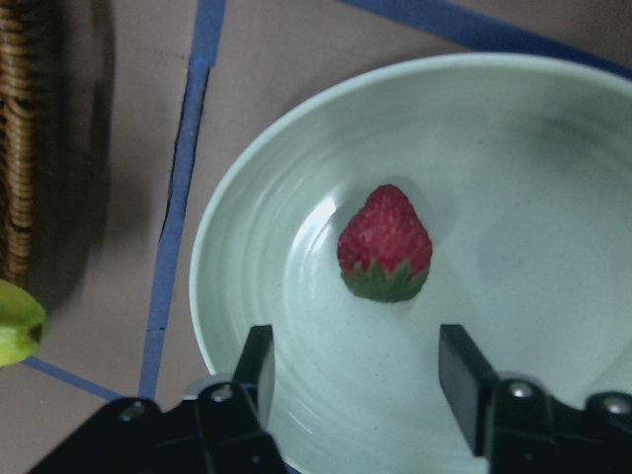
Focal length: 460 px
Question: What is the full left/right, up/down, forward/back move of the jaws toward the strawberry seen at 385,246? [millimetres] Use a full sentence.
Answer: Measured from the fingertips in the gripper frame, the strawberry seen at 385,246 lies 10 millimetres right, 34 millimetres up and 9 millimetres forward.

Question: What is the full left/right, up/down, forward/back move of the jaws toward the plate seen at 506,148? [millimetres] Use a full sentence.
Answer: Measured from the fingertips in the gripper frame, the plate seen at 506,148 lies 45 millimetres right, 67 millimetres up and 1 millimetre back.

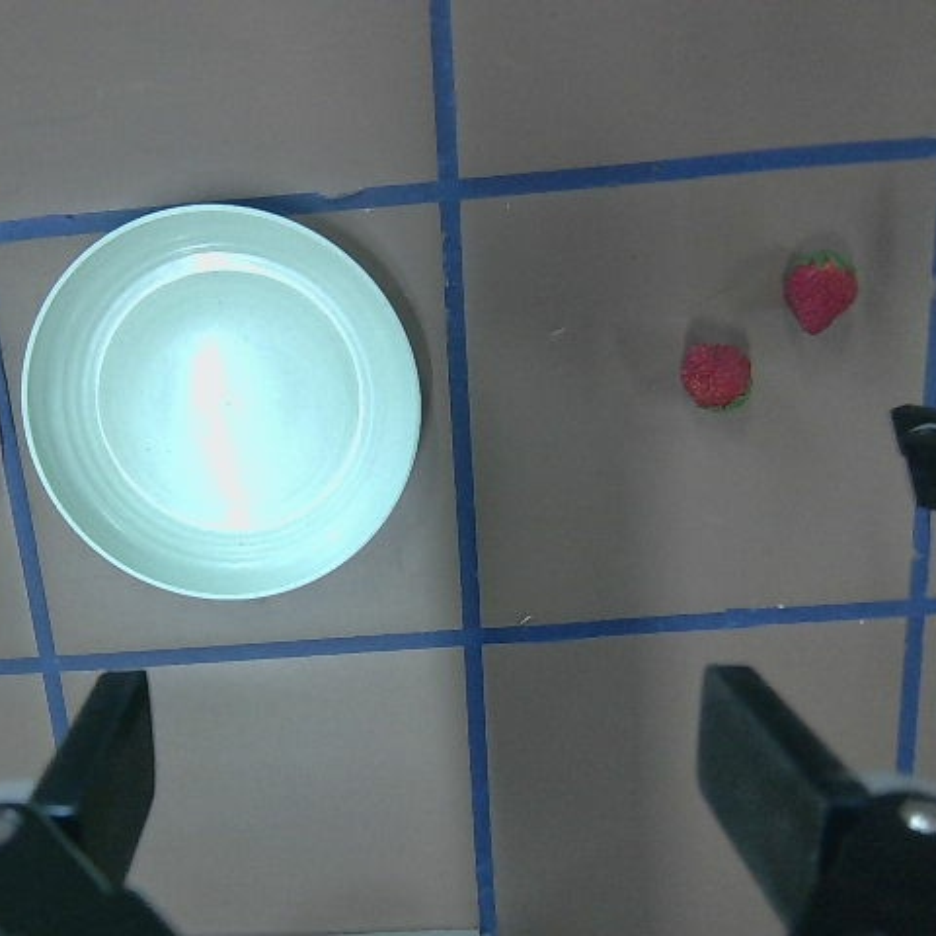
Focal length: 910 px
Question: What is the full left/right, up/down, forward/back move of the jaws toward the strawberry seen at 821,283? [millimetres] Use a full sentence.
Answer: Measured from the fingertips in the gripper frame, the strawberry seen at 821,283 lies 196 millimetres right, 66 millimetres up and 286 millimetres forward.

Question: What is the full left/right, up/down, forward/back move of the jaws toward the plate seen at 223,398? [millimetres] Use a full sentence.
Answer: Measured from the fingertips in the gripper frame, the plate seen at 223,398 lies 88 millimetres left, 8 millimetres up and 312 millimetres forward.

